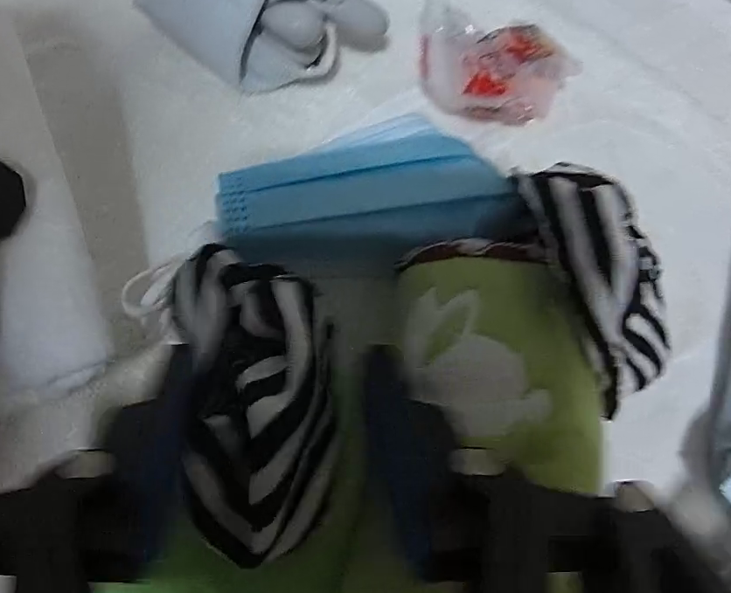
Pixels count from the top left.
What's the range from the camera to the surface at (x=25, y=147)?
0.105 m or so.
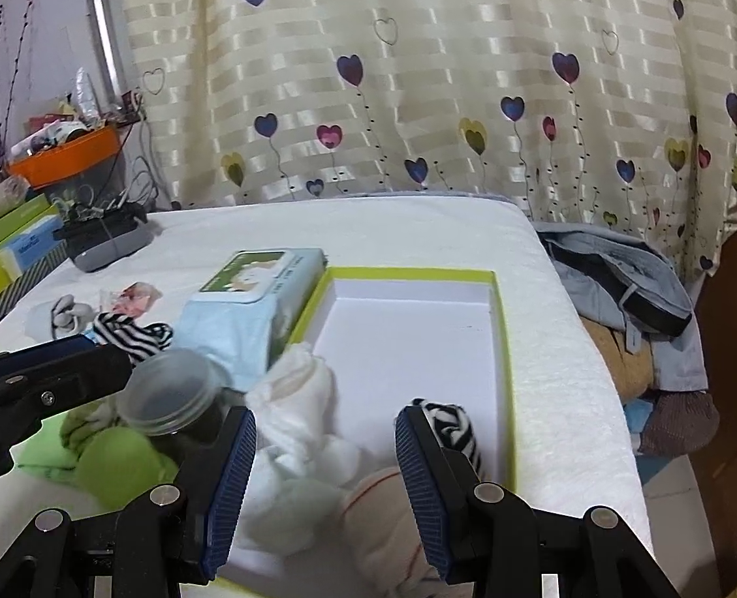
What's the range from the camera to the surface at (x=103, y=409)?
0.242 m or so.
